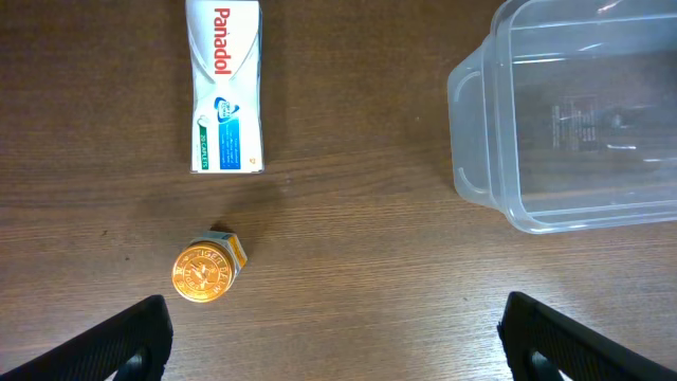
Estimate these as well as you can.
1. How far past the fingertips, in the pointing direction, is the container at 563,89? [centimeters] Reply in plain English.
The fingertips would come level with the container at 563,89 after a forward move of 23.0 cm.
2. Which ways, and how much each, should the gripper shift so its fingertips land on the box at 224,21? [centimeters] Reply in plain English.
Measured from the fingertips in the gripper frame, the box at 224,21 lies 7.9 cm left, 7.4 cm up and 19.3 cm forward.
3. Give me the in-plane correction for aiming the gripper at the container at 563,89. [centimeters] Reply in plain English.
The end effector points straight at the container at 563,89 after shifting 19.2 cm right and 2.2 cm up.
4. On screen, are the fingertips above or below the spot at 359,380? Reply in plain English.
In the photo, the fingertips are above the spot at 359,380.
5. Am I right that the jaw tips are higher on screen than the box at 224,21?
Nope.
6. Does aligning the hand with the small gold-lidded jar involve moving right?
nope
